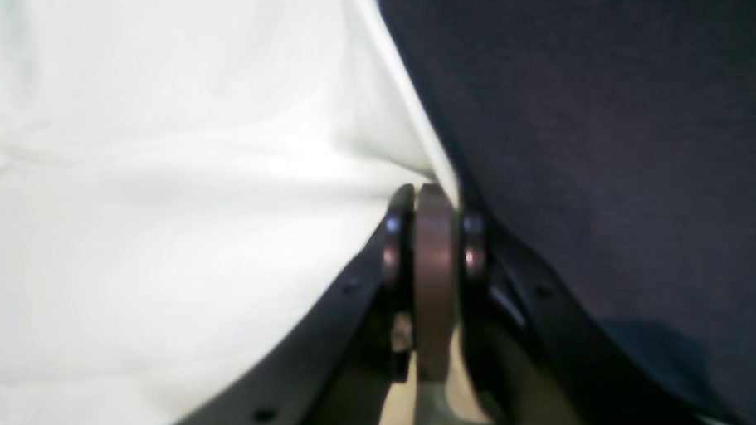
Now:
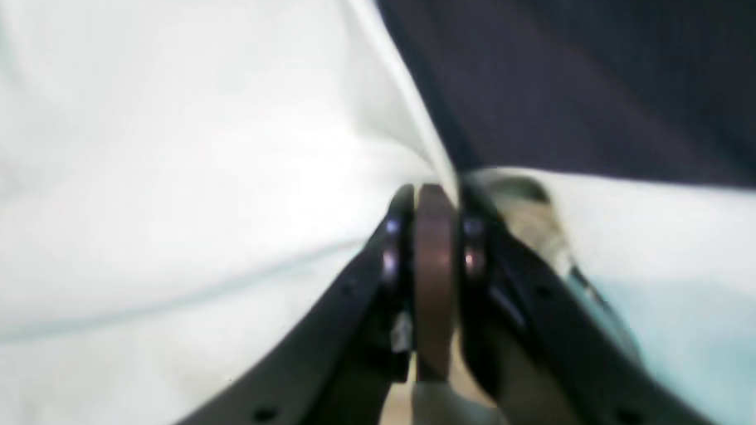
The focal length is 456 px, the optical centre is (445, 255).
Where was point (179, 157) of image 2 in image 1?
[169, 371]
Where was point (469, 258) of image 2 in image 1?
on the gripper
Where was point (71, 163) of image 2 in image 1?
[52, 369]
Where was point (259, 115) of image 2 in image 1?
[253, 335]
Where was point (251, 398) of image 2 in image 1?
on the gripper
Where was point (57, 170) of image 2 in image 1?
[37, 376]
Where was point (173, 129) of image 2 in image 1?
[163, 341]
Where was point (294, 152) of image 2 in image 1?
hidden
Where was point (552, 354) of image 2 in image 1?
on the gripper
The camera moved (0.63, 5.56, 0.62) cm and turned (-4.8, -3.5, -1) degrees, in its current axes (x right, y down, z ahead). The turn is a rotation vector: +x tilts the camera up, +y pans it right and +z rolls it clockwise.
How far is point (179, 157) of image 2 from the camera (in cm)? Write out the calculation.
Same point in image 1: (169, 371)
Lens distortion: small
Corrected for the turn = (169, 371) rotated by (4.8, 3.5, 1) degrees = (208, 324)
Shift in y = 324 - 157 = 167 px
Pixels from centre = 324 - 255 = 69 px
Depth = (focal length · move down - pixels from centre · move ahead) / shift = (456 · 5.56 - 69 · 0.62) / 167 = (2535.36 - 42.78) / 167 = 2492.58 / 167 = 14.9 cm
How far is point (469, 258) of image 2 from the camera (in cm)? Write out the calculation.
Same point in image 1: it moves with the camera, so can't triangulate
Estimated depth ≈ 9.6 cm
